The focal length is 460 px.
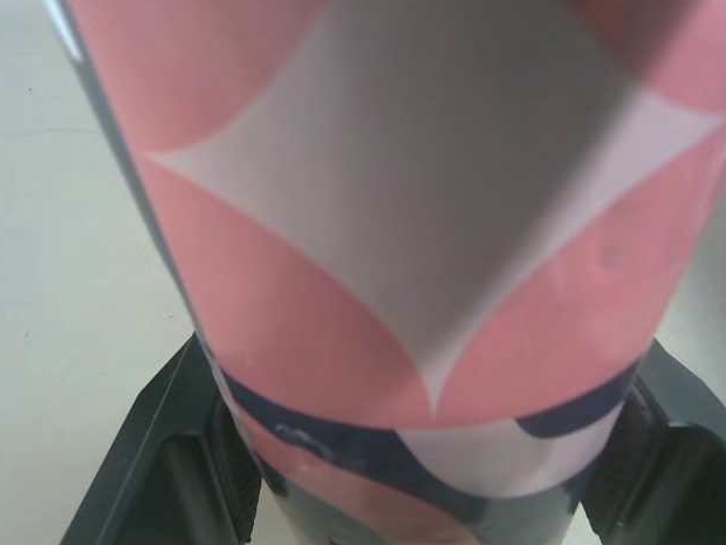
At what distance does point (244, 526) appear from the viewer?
0.231ft

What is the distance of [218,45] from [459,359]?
0.132ft

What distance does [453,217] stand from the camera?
0.144ft

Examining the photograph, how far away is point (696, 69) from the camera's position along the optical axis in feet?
0.134

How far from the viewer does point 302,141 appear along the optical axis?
0.042 m

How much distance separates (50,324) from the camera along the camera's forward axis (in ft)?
0.437

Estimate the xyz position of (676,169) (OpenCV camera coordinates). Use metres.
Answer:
(0.032, -0.010, 0.046)

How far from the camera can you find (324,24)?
0.037 meters

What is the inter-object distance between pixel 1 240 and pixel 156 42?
0.148 metres

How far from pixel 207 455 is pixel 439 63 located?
55mm

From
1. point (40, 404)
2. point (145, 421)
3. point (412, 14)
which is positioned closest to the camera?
point (412, 14)

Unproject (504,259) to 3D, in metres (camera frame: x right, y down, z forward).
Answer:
(0.014, -0.001, 0.047)

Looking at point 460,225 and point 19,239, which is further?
point 19,239

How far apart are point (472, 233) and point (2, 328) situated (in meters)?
0.147

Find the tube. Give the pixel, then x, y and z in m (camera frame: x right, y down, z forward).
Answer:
(408, 227), at (0.004, -0.004, 0.045)

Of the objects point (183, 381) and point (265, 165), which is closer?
point (265, 165)

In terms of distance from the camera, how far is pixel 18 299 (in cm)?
13.8

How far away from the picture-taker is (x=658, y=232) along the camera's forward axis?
5.0 cm
